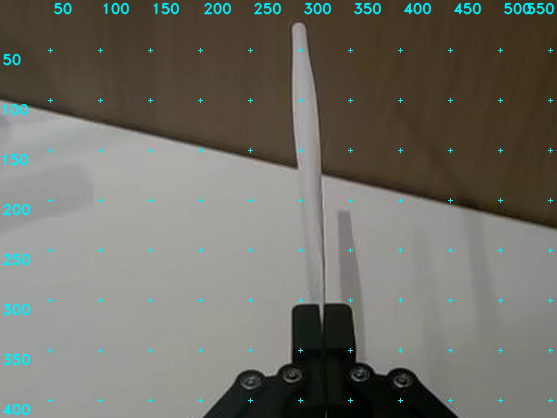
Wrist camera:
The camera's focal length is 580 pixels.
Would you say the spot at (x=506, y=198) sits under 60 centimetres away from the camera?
Yes
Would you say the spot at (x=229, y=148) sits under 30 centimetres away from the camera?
No
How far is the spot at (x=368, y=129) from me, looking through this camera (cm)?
Approximately 38.3 centimetres
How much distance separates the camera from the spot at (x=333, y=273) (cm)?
Approximately 32.9 centimetres
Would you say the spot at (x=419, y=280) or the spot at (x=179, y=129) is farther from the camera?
The spot at (x=179, y=129)
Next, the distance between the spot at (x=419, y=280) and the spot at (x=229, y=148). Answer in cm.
Approximately 17.1 centimetres
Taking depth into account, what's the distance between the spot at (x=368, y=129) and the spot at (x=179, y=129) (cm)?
Approximately 13.9 centimetres
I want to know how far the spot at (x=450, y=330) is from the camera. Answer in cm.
Approximately 30.6 centimetres
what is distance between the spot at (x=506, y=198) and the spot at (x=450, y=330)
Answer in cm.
Approximately 12.5 centimetres
